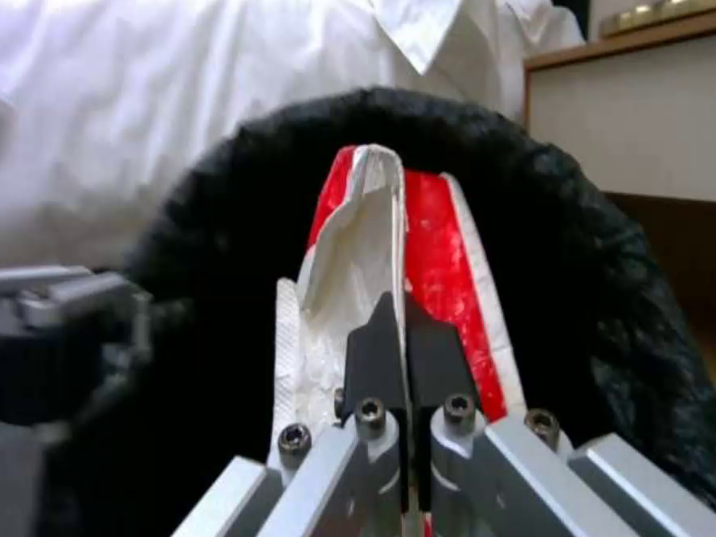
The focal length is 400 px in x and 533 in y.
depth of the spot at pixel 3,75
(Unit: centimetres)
39.0
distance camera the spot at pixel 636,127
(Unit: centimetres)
52.5
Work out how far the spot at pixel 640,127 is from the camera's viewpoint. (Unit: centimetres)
52.0
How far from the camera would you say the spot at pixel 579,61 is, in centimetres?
57.7
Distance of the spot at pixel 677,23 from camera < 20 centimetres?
no
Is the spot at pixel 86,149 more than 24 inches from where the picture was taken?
no
